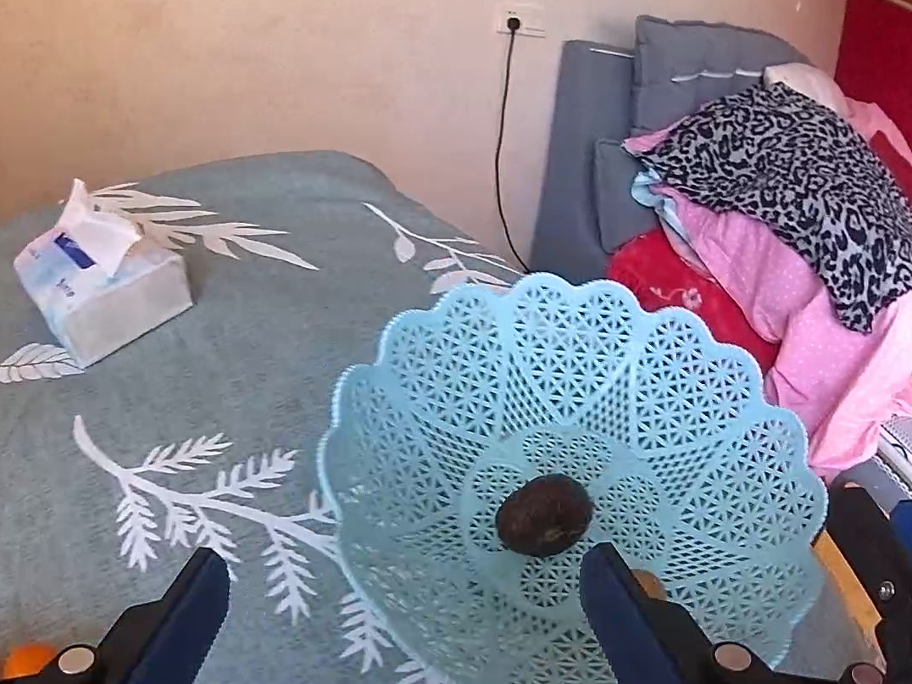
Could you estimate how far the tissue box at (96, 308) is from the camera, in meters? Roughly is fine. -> 0.27m
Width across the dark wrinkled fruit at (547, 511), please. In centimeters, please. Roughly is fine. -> 4cm
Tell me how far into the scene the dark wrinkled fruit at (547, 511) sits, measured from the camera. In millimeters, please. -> 209mm
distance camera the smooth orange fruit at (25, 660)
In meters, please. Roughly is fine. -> 0.14m
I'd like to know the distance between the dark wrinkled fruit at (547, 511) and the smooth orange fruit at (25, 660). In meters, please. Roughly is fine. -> 0.22m
